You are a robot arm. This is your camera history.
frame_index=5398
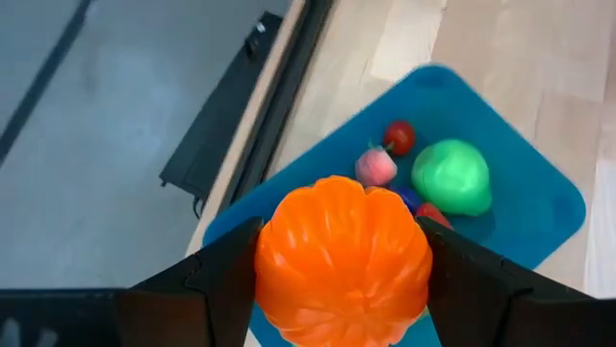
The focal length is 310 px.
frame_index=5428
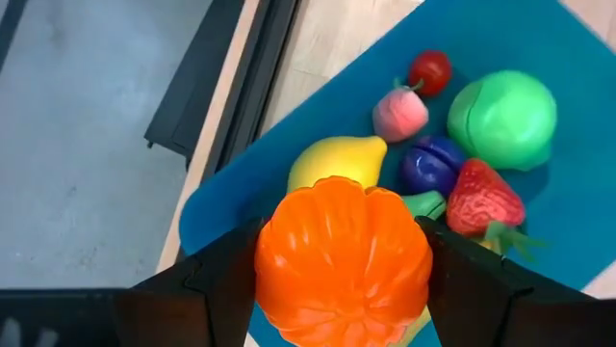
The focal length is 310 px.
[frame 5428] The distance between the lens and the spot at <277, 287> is 8 cm.
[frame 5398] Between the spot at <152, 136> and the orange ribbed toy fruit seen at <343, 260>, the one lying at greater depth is the spot at <152, 136>.
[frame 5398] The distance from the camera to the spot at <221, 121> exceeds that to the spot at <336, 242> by 54 cm.
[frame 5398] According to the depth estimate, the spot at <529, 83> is 26 cm from the camera.
